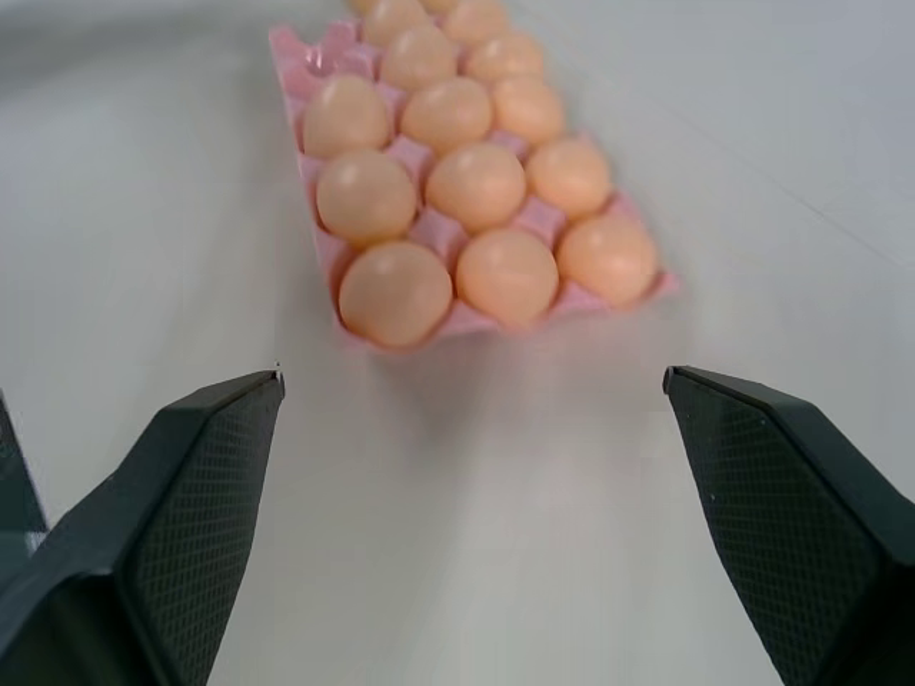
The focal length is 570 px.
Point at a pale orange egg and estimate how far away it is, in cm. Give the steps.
Location: (475, 186)
Edges: (443, 159), (517, 211)
Apparent size = √((517 - 443)² + (211 - 159)²) = 90 px
Actual size ≈ 3.5 cm
Depth = focal length × actual size / apparent size = 570 × 3.5 / 90 = 22.2 cm
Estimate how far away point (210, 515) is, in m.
0.070
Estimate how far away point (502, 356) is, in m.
0.230
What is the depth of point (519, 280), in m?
0.197
